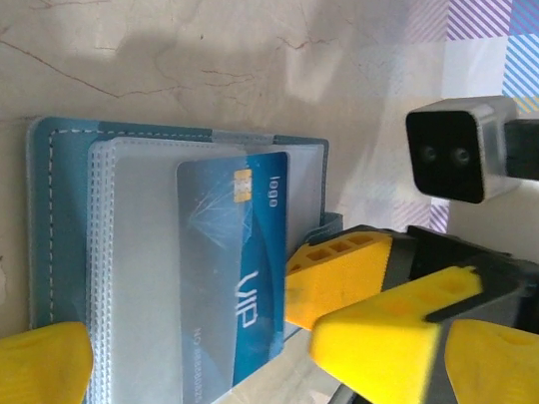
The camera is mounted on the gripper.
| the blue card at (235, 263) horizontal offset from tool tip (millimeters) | left by 11 |
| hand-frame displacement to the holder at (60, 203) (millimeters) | left by 46; up by 32; forward by 10 |
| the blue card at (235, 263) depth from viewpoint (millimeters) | 137 |
